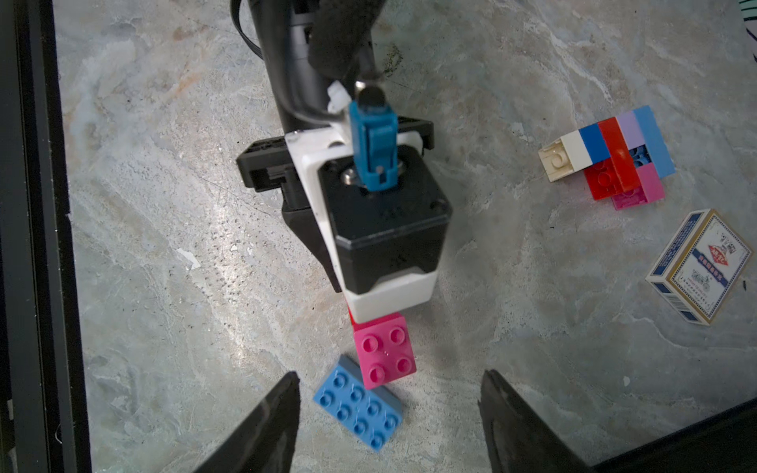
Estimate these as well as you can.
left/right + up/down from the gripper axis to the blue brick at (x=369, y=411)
14 millimetres to the left / 125 millimetres down.
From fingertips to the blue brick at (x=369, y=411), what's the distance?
About 142 millimetres.
